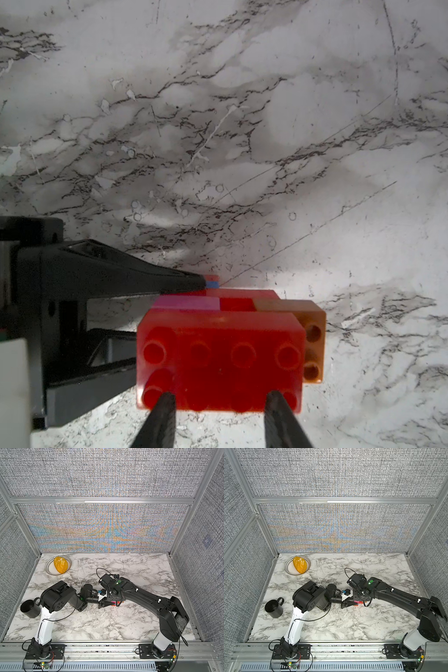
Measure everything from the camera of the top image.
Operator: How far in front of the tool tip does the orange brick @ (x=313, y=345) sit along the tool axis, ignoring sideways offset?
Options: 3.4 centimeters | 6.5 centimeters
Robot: 3.4 centimeters
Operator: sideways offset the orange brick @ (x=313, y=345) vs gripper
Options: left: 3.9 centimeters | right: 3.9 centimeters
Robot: right: 3.9 centimeters
